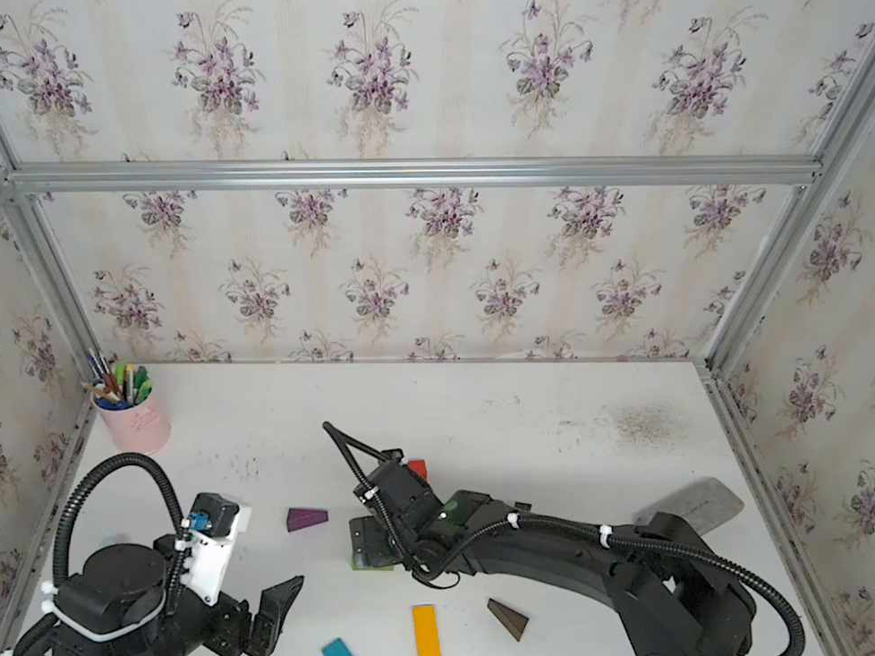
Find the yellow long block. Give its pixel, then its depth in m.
(423, 617), 0.907 m
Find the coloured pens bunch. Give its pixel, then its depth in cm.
(114, 386), 104.1 cm
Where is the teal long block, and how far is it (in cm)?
(336, 651), 87.1 cm
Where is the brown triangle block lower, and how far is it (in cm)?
(515, 623), 88.2 cm
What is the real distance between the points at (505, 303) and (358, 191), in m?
0.338
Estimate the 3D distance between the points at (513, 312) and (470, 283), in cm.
10.8
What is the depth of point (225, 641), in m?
0.578
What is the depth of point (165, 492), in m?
0.522
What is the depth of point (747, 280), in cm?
113.8
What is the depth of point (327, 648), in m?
0.869
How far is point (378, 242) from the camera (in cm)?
108.5
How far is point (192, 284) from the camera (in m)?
1.142
